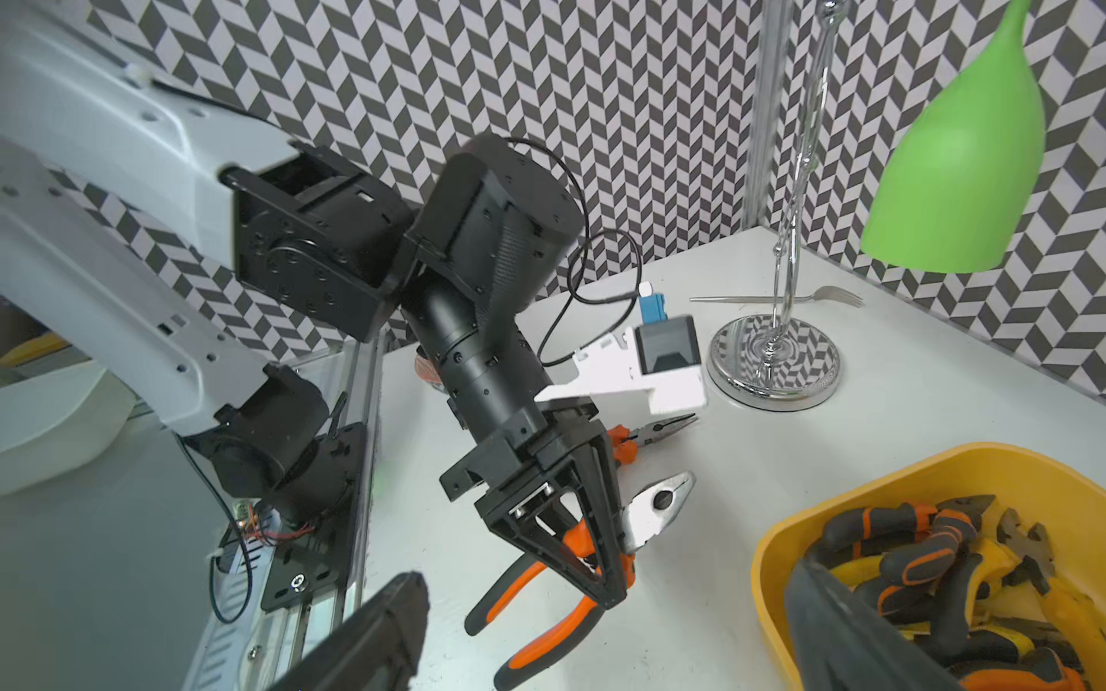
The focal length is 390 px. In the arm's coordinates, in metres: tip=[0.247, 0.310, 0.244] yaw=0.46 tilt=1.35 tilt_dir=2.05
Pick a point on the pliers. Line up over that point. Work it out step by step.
Pliers: pixel (651, 512)
Spot straight below the gripper: below the picture
Error right in the picture: about 0.026 m
Error up in the picture: about 0.066 m
Picture right, in the arm's axes = (cos(yaw), sin(yaw)) = (cos(0.46), sin(0.46)) = (0.896, 0.444)
Picture up, in the arm's axes = (-sin(yaw), cos(yaw)) = (-0.444, 0.896)
Move = error right * picture right + error up * picture up = 0.026 * (0.896, 0.444) + 0.066 * (-0.444, 0.896) = (-0.006, 0.071) m
New position = tip + move = (0.247, 0.310) + (-0.006, 0.071) = (0.241, 0.381) m
Length of the move = sqrt((-0.006)^2 + 0.071^2) = 0.071 m
Lined up already (within 0.02 m)? 0.071 >= 0.02, so no
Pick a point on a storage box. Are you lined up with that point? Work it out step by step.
Storage box: pixel (965, 466)
Spot straight below the gripper: below the picture
Error right in the picture: about 0.273 m
Error up in the picture: about 0.137 m
Picture right, in the arm's axes = (cos(yaw), sin(yaw)) = (cos(0.46), sin(0.46)) = (0.896, 0.444)
Picture up, in the arm's axes = (-sin(yaw), cos(yaw)) = (-0.444, 0.896)
Move = error right * picture right + error up * picture up = 0.273 * (0.896, 0.444) + 0.137 * (-0.444, 0.896) = (0.184, 0.244) m
New position = tip + move = (0.247, 0.310) + (0.184, 0.244) = (0.431, 0.554) m
Length of the move = sqrt(0.184^2 + 0.244^2) = 0.306 m
Lined up (within 0.02 m)? 0.306 >= 0.02, so no
